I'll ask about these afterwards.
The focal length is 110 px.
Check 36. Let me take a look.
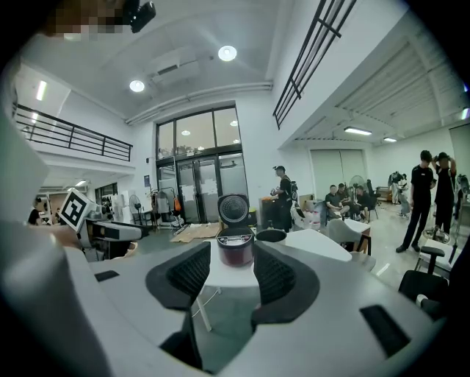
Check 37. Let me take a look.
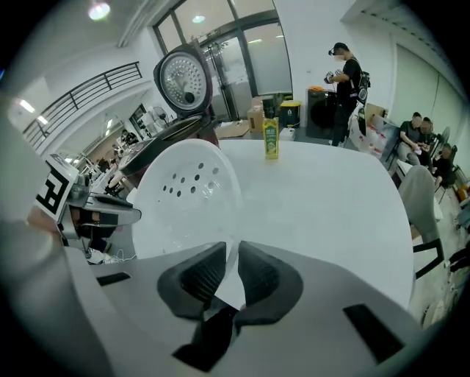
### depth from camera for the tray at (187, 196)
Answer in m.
0.16 m.

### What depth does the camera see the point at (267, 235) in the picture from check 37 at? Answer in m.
0.23 m.

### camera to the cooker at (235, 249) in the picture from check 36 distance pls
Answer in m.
0.57 m.

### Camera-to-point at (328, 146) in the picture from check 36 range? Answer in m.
3.34 m.

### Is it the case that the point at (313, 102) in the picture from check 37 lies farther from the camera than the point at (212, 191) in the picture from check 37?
Yes.

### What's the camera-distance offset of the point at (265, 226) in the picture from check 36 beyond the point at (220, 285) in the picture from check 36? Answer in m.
2.32 m.

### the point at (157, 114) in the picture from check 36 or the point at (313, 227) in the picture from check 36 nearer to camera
The point at (313, 227) in the picture from check 36.

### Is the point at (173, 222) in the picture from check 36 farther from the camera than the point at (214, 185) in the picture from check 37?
Yes.

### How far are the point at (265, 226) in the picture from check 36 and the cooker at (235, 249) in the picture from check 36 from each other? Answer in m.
2.49 m.

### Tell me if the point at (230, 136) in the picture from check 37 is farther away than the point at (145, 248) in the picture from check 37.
Yes.

